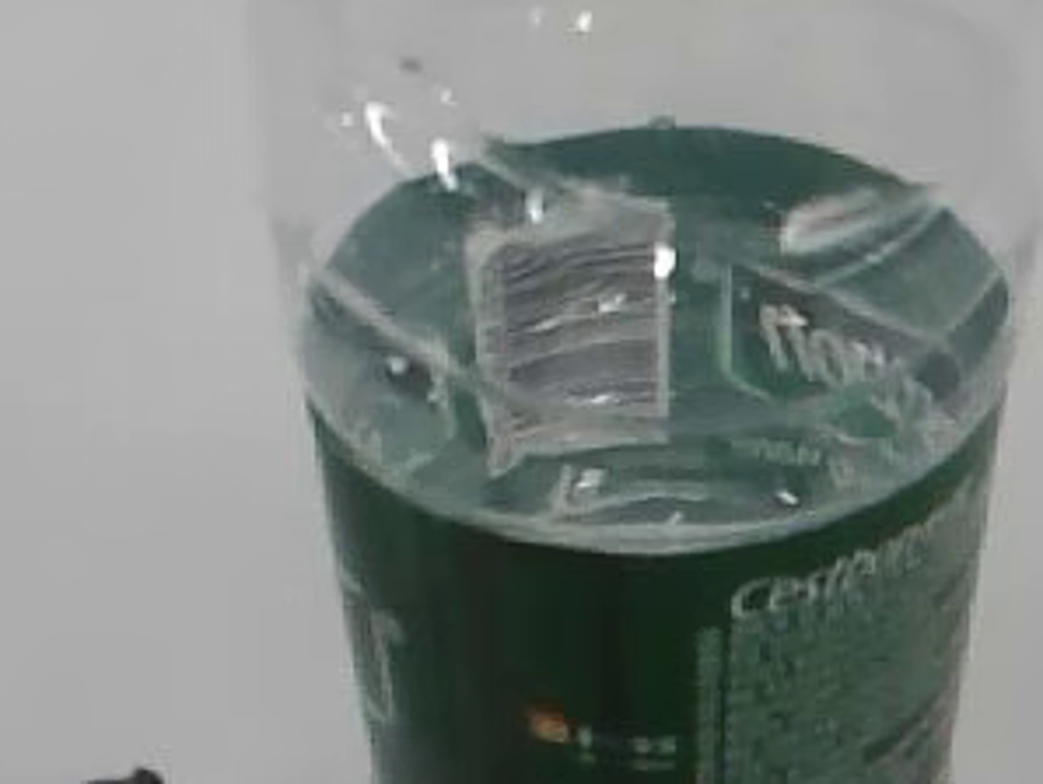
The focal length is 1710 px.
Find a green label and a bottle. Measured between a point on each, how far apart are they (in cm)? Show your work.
Green label: pixel (656, 761), depth: about 13.8 cm
Bottle: pixel (656, 5), depth: about 34.7 cm
Offset in the image plane: about 11.9 cm
Depth offset = 34.7 - 13.8 = 20.9 cm
Distance = sqrt(offset in the image plane^2 + depth offset^2) = sqrt(11.9^2 + 20.9^2) = 24.1 cm
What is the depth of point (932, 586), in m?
0.138
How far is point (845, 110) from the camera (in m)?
0.317
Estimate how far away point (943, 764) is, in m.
0.167
